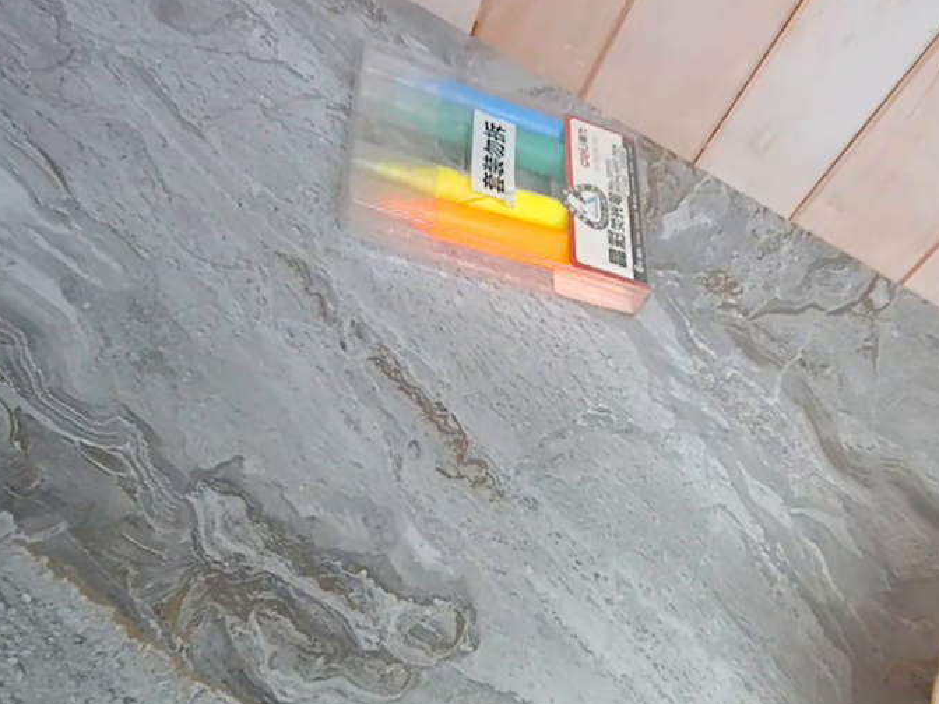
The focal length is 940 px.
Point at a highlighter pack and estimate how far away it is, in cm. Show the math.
Location: (503, 190)
Opposite edges: (349, 136), (640, 231)
Size in pixels = sqrt((640 - 349)^2 + (231 - 136)^2) = 306 px
Physical size: about 13.2 cm
Depth = focal length * physical size / size in pixels = 940 * 13.2 / 306 = 40.5 cm
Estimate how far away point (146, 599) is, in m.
0.284
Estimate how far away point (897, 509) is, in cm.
42.8
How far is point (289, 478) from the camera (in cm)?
32.0
